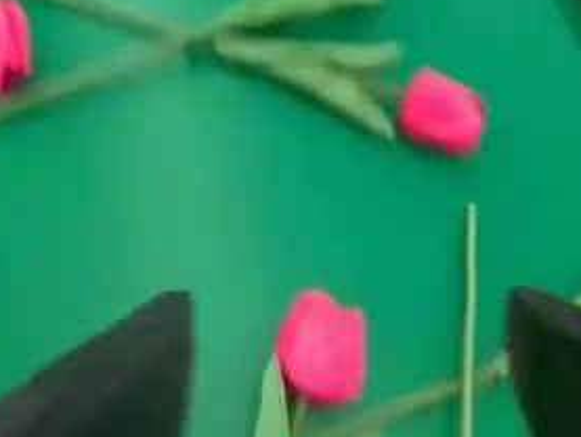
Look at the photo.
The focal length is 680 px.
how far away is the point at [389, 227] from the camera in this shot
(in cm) The camera is 33.9 centimeters from the point at [389, 227].
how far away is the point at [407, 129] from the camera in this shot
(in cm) The camera is 36.3 centimeters from the point at [407, 129].
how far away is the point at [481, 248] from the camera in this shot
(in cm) The camera is 34.0 centimeters from the point at [481, 248].
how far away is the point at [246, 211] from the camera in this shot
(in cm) The camera is 33.2 centimeters from the point at [246, 211].
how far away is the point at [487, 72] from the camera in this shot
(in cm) The camera is 40.0 centimeters from the point at [487, 72].
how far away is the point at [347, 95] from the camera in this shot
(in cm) The camera is 36.4 centimeters from the point at [347, 95].
